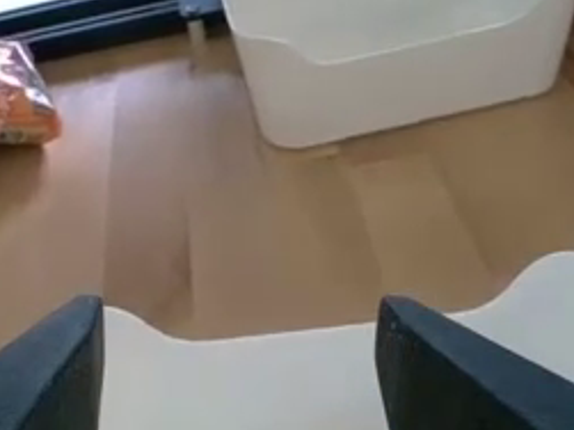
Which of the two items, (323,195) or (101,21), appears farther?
(101,21)

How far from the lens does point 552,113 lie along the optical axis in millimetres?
451

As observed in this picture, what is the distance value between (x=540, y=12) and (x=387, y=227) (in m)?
0.14

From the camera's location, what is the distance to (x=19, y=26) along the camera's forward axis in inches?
23.70

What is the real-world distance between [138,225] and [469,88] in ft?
0.67

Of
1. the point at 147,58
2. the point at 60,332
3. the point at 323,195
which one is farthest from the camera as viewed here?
the point at 147,58

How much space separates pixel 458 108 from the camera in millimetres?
453

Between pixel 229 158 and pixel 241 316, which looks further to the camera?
pixel 229 158

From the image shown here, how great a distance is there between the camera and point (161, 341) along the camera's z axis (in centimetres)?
27.5

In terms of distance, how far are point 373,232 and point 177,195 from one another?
11.7 centimetres

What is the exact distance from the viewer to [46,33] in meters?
0.58

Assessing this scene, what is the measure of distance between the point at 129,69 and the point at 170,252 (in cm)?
21.0

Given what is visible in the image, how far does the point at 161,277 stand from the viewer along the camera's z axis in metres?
0.39

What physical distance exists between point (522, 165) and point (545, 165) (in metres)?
0.01

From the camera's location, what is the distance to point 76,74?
1.831 ft

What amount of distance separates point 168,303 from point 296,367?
10.6cm

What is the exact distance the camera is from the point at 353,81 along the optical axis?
0.42 meters

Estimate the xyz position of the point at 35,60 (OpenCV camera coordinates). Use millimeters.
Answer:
(-205, -126, 579)

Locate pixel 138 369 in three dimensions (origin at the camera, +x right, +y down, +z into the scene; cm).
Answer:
(-5.8, 6.0, 28.3)

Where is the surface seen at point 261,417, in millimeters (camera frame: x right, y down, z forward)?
(-11, 83, 308)

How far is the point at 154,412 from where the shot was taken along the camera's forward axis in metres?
0.30

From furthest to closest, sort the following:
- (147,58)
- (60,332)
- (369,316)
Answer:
(147,58) → (369,316) → (60,332)

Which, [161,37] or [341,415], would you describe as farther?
[161,37]
